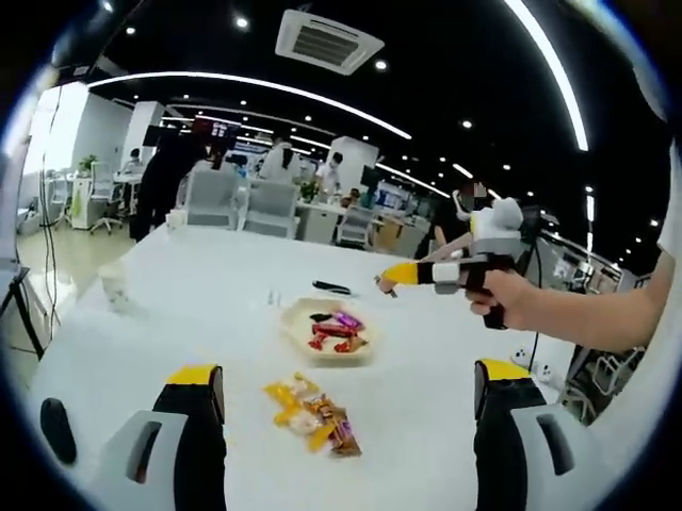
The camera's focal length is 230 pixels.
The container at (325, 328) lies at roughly 18.0 inches from the camera.
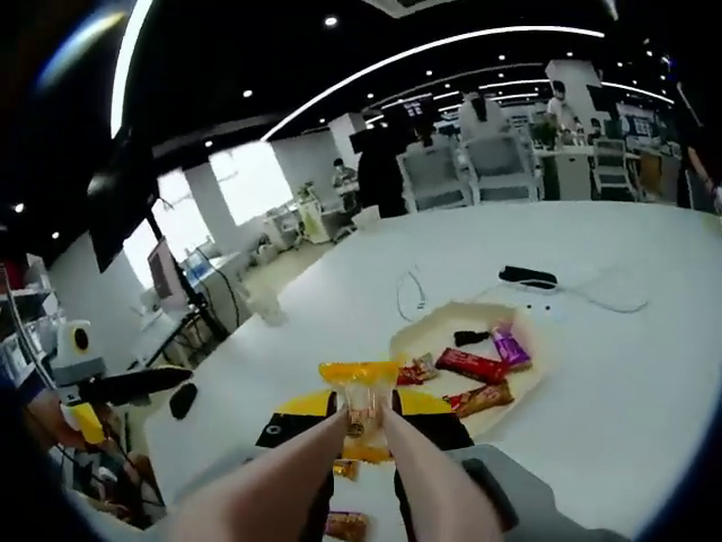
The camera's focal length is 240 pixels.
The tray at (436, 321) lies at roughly 13.8 inches from the camera.
